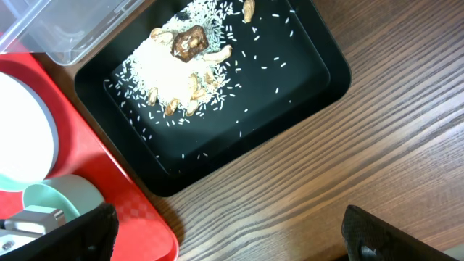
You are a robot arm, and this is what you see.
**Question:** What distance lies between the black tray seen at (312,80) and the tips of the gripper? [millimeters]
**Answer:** About 219mm from the black tray seen at (312,80).

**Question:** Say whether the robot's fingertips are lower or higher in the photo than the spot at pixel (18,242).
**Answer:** The robot's fingertips are higher in the photo.

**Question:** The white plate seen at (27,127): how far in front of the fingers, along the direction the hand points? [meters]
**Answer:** 0.239m along the approach axis.

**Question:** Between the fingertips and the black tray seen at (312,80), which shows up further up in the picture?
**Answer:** The black tray seen at (312,80) is further up in the picture.

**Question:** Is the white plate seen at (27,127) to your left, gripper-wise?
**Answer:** yep

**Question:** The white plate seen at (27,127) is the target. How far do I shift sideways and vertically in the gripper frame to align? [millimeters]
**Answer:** You'd move 298mm left and 67mm down.

